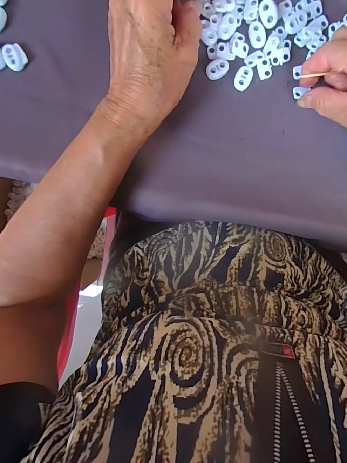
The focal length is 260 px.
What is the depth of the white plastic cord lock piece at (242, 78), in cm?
24.8
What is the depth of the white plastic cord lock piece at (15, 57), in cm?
24.1
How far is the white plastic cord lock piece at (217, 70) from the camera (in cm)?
24.6
